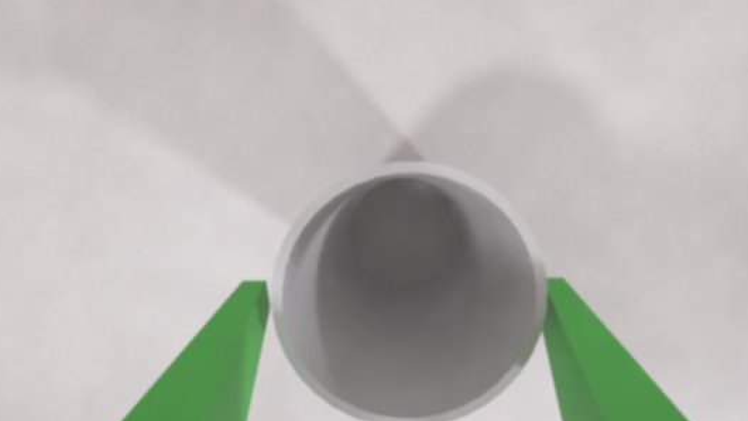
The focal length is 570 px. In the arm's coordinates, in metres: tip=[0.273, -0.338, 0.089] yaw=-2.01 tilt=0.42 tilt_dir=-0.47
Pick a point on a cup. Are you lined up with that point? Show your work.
Cup: pixel (408, 294)
Going straight down, the gripper lands at: (401, 239)
Gap right in the picture ≈ 0.002 m
Gap up in the picture ≈ -0.021 m
Picture right, in the arm's axes = (cos(yaw), sin(yaw)) = (cos(-2.01), sin(-2.01)) = (-0.425, -0.905)
Picture up, in the arm's axes = (-sin(yaw), cos(yaw)) = (0.905, -0.425)
Move = gap right · picture right + gap up · picture up = 0.002 · (-0.425, -0.905) + (-0.021) · (0.905, -0.425) = (-0.020, 0.007) m
New position = tip + move = (0.273, -0.338) + (-0.020, 0.007) = (0.253, -0.331) m
Length of the move = √((-0.020)² + 0.007²) = 0.021 m
Lined up (within 0.02 m)? 0.021 ≥ 0.02, so no
